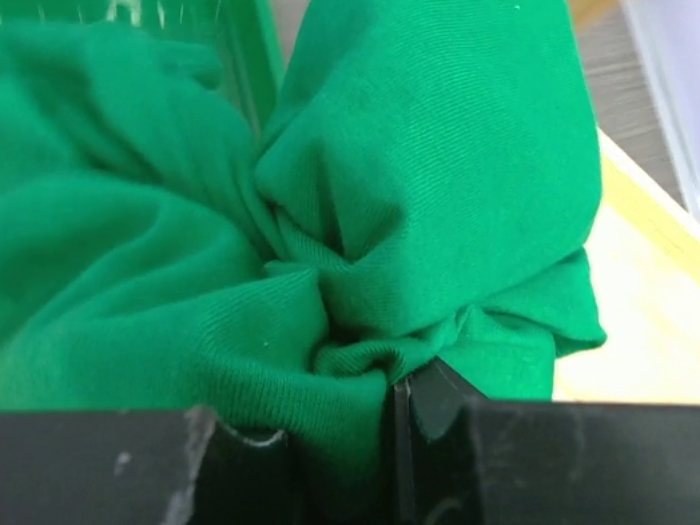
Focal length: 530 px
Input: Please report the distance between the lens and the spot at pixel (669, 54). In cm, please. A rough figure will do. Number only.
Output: 62
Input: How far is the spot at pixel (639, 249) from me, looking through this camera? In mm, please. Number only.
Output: 527
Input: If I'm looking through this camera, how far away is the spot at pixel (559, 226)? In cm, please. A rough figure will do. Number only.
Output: 12
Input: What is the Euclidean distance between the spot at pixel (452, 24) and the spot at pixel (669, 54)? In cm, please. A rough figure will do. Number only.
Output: 67
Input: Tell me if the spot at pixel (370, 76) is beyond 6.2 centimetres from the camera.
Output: Yes
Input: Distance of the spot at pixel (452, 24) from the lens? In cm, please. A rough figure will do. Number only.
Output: 11
